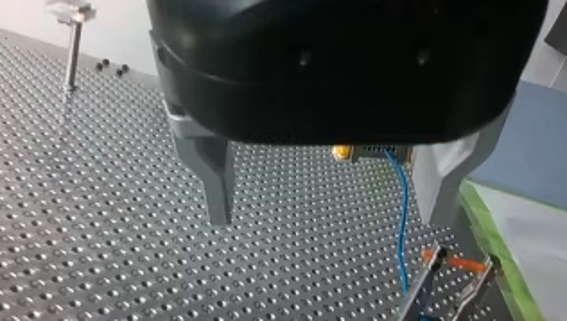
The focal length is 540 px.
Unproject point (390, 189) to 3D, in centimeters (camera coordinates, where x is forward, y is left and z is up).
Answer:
(74.5, -14.6, -3.9)

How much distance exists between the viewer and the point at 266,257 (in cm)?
49.9

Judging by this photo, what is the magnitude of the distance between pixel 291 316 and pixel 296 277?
0.058 m

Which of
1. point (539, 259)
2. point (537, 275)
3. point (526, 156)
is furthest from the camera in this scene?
point (526, 156)

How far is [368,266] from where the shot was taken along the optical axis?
0.542 m

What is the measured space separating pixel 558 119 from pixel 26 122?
1061 mm

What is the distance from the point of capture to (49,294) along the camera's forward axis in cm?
37.7

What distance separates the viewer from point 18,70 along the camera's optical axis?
28.34 inches

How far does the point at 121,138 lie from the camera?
2.068 feet

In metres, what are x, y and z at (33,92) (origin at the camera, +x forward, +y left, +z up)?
(0.673, 0.305, 0.083)

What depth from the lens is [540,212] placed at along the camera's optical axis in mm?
867

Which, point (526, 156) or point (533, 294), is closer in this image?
point (533, 294)

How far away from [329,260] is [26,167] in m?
0.302

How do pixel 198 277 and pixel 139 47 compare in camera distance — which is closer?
pixel 198 277

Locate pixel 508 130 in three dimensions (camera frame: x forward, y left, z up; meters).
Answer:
(1.109, -0.455, 0.061)

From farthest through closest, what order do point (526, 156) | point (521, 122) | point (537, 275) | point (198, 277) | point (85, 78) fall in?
point (521, 122)
point (526, 156)
point (85, 78)
point (537, 275)
point (198, 277)

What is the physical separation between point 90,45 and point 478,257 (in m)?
1.027

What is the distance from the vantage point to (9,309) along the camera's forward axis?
1.161 feet

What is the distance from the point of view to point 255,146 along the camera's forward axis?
2.408 feet

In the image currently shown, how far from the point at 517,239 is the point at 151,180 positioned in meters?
0.486

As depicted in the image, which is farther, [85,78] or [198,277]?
[85,78]

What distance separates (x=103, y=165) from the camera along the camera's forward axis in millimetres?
563

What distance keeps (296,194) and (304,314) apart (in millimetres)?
217
